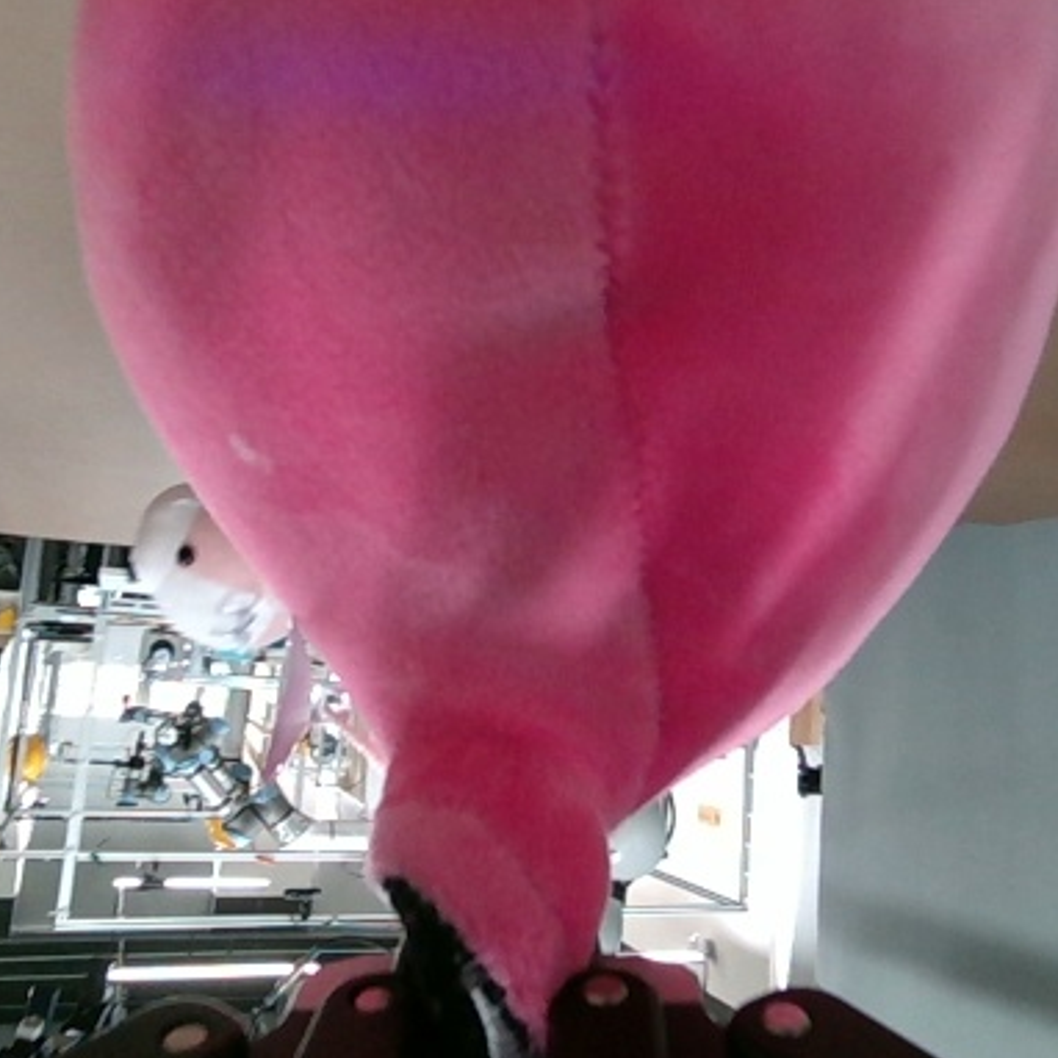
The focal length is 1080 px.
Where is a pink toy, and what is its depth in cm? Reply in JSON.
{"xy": [580, 217], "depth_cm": 12.1}
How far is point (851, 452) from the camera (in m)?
0.14
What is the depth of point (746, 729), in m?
0.15
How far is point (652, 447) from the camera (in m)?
0.13
